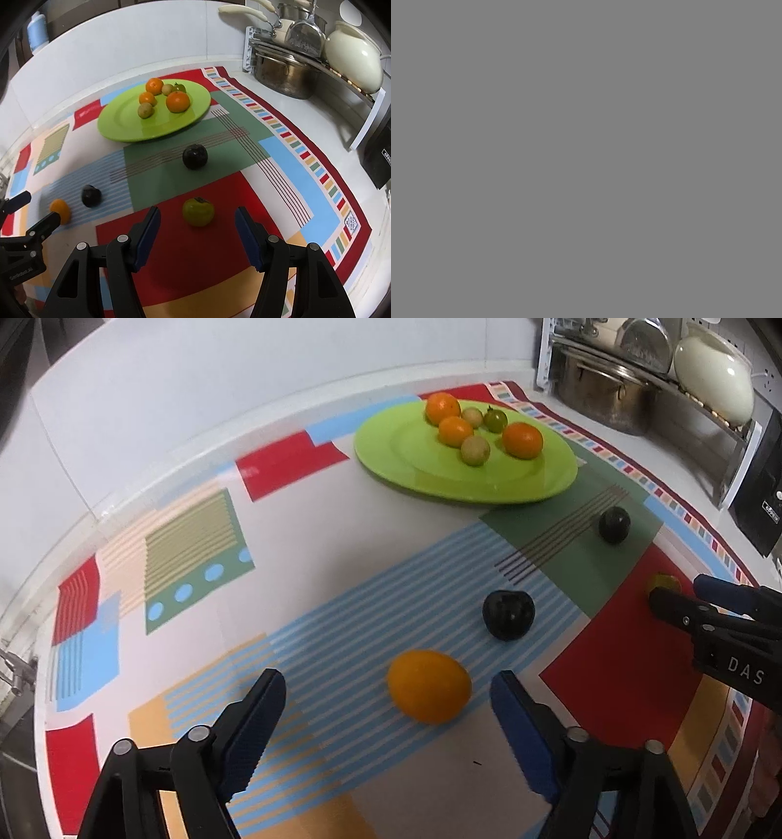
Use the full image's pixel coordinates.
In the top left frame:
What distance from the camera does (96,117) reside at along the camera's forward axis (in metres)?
0.273

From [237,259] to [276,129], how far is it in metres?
0.208

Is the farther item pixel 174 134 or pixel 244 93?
pixel 244 93

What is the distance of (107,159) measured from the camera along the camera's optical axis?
0.196 meters

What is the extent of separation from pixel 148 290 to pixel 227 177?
150 mm

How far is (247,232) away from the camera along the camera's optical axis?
3.32 inches

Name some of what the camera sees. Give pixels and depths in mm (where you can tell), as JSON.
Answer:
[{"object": "black appliance", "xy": [381, 157]}, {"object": "blue bottle", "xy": [37, 32]}, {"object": "yellow-green fruit", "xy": [198, 211], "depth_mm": 126}, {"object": "loose orange", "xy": [61, 210]}, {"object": "green plate", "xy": [110, 132], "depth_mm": 208}, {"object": "steel pot", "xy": [286, 71], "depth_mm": 261}]

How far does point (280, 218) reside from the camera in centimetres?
13.9

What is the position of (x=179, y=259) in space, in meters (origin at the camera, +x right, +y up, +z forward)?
(-0.016, -0.084, 0.120)

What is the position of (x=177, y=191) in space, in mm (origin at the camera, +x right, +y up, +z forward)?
(-22, -26, 163)

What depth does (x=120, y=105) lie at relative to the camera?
269 mm

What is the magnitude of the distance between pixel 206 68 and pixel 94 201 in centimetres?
40.6

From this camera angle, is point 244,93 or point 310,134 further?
point 244,93

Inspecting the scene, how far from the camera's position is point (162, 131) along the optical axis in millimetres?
197

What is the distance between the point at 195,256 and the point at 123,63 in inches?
16.54

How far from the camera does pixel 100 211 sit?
0.147m

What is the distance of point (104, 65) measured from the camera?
0.255 meters

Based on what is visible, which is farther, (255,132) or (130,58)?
(130,58)
